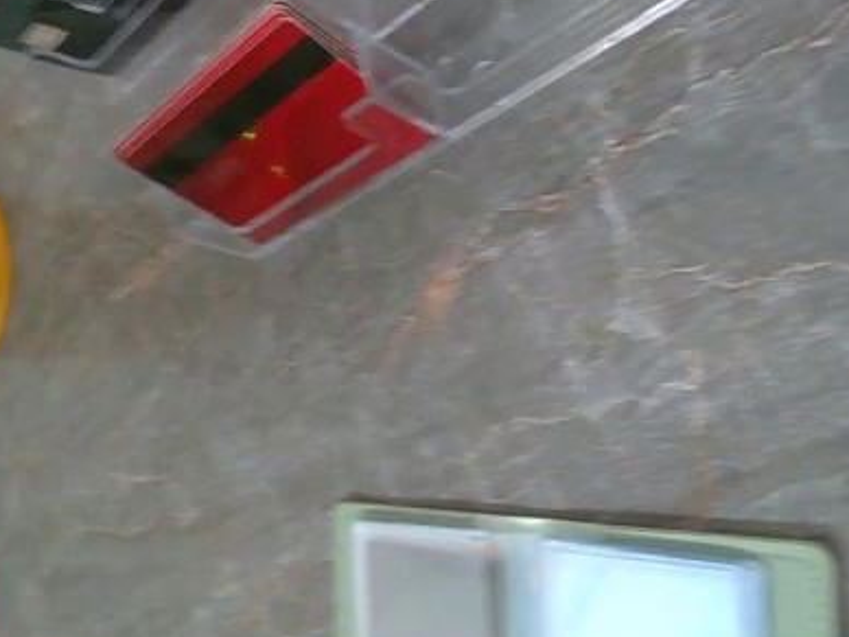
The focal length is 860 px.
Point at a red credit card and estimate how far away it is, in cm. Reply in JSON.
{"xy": [272, 132], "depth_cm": 25.1}
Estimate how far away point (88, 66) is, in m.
0.265
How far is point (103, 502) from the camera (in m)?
0.376
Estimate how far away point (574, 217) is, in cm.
22.6
